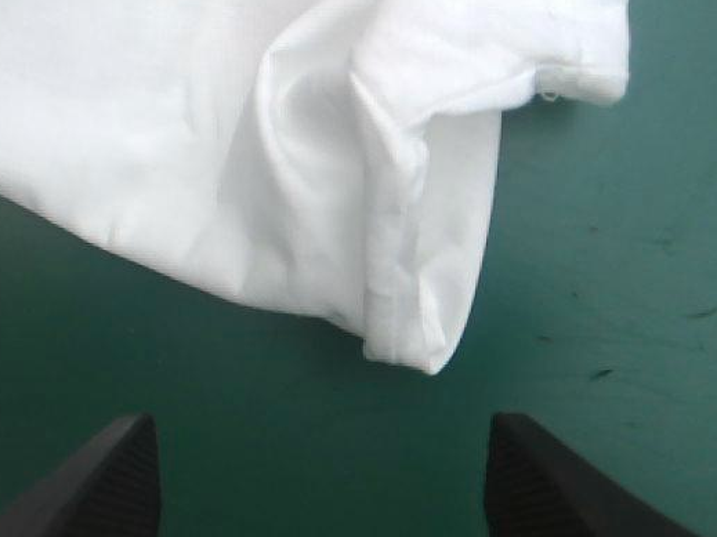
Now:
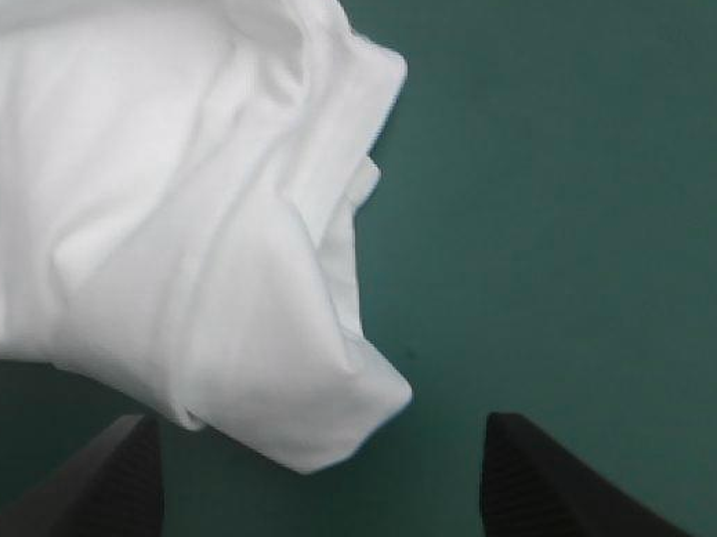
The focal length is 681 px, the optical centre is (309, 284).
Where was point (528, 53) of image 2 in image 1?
out of view
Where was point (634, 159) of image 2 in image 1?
out of view
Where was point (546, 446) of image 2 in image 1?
on the gripper
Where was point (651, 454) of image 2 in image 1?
out of view
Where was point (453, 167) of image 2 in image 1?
out of view
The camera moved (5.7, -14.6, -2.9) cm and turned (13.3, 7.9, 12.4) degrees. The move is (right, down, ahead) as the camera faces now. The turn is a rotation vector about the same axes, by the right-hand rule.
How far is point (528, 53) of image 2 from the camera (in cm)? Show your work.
Same point in image 1: out of view, so can't triangulate
Estimated depth ≈ 26.2 cm
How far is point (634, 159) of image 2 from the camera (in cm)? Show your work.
Same point in image 1: out of view, so can't triangulate
Estimated depth ≈ 25.6 cm
